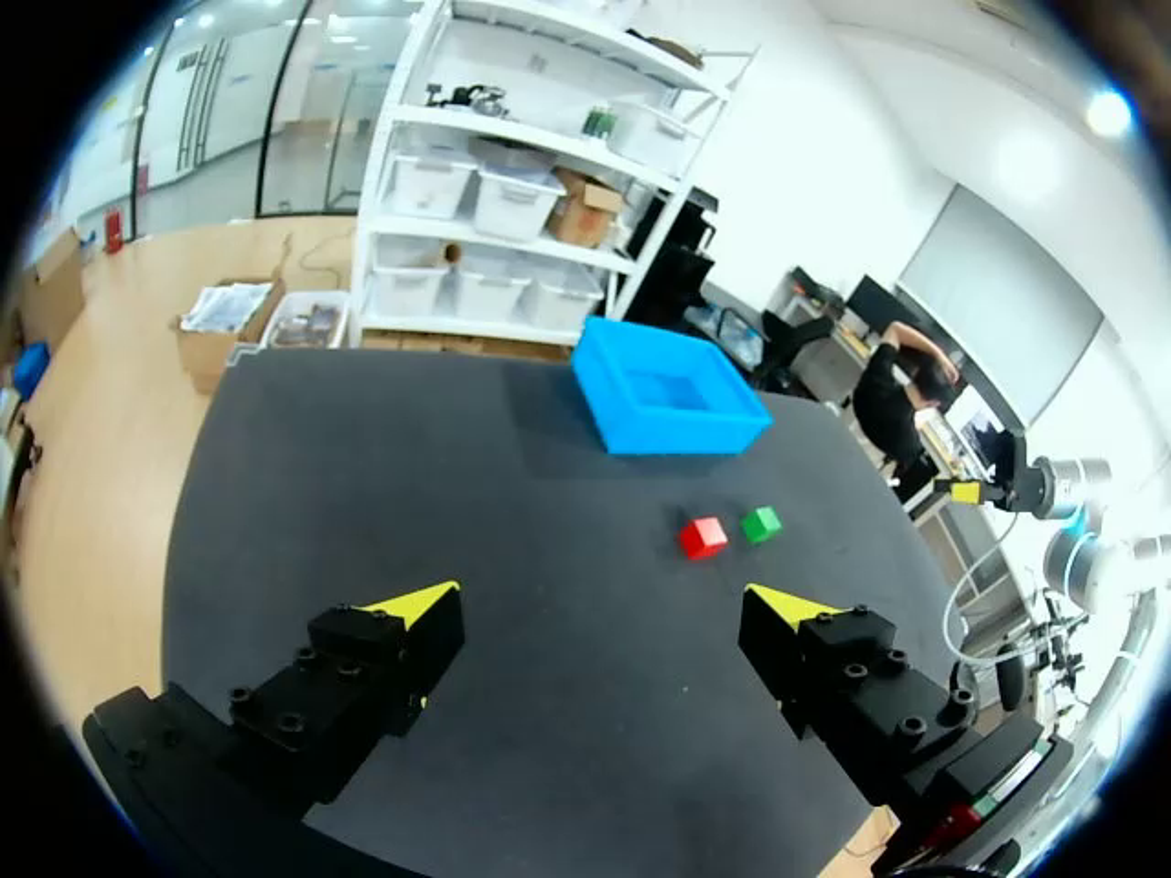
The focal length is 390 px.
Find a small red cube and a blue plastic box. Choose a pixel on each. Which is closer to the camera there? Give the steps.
Small red cube: pixel (701, 538), depth ≈ 34.7 cm
Blue plastic box: pixel (665, 392), depth ≈ 54.2 cm
Compare the depths: 34.7 < 54.2
Answer: small red cube
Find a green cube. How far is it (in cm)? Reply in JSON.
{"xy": [762, 525], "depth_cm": 40.0}
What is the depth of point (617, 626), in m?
0.281
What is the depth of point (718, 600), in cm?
33.8
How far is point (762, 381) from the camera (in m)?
1.477
